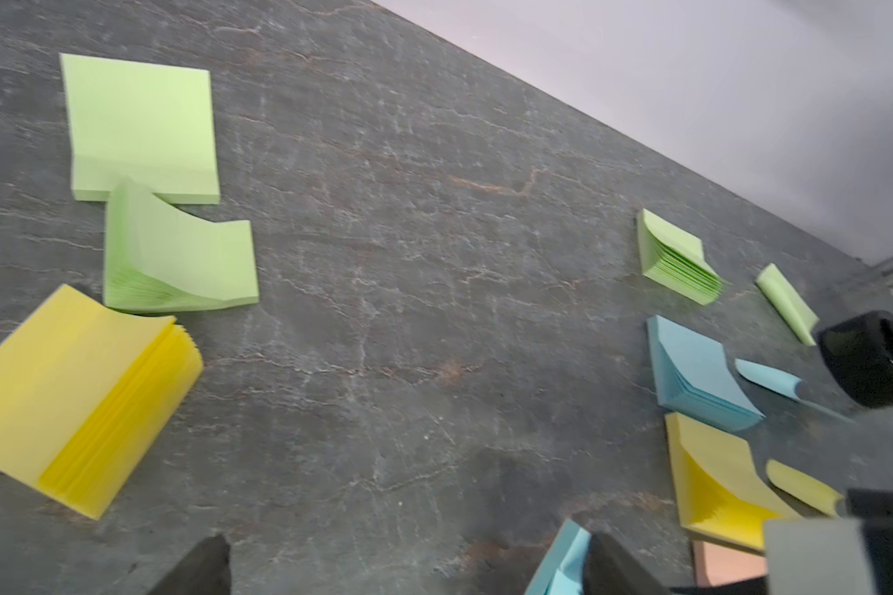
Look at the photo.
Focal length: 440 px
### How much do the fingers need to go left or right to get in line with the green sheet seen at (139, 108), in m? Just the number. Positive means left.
0.157

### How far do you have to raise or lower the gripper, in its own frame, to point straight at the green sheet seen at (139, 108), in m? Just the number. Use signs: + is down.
-0.069

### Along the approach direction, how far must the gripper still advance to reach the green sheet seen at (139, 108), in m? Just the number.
0.230

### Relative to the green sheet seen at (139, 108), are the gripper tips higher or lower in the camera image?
lower

